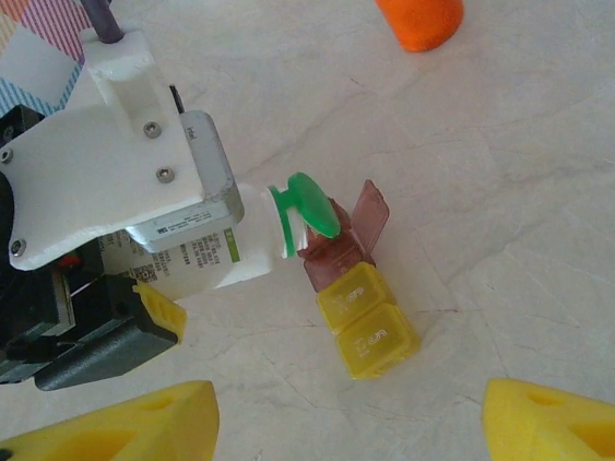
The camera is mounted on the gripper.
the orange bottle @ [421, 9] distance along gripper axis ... 25.1 centimeters
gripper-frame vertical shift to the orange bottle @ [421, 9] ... Up by 8.5 centimeters
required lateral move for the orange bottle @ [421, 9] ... Right
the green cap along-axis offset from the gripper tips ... 14.0 centimeters
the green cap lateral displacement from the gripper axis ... Left by 2.3 centimeters
